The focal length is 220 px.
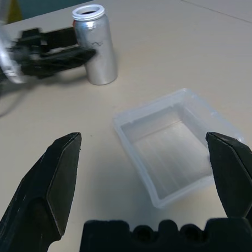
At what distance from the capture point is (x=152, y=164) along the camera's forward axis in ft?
0.817

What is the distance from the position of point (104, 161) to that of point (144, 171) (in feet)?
0.171

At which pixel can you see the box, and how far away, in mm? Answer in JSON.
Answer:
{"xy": [178, 144], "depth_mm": 265}

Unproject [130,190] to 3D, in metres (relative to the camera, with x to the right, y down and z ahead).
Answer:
(0.005, 0.068, 0.230)

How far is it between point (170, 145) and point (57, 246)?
6.32 inches

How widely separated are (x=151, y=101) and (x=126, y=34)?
0.283m

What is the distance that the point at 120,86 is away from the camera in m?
0.376

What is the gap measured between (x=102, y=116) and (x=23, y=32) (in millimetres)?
181

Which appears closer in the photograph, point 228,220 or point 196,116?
point 228,220

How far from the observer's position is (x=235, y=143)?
0.102 m

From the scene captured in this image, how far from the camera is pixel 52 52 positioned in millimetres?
323

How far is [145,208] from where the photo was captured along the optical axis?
21.4cm

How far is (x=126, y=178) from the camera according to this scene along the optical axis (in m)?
0.242

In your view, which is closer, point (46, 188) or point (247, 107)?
point (46, 188)

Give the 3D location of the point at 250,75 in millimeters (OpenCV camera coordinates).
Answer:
(207, -85, 358)

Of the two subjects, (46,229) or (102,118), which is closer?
(46,229)

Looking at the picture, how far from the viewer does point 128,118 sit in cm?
28.5

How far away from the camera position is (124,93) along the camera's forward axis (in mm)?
361
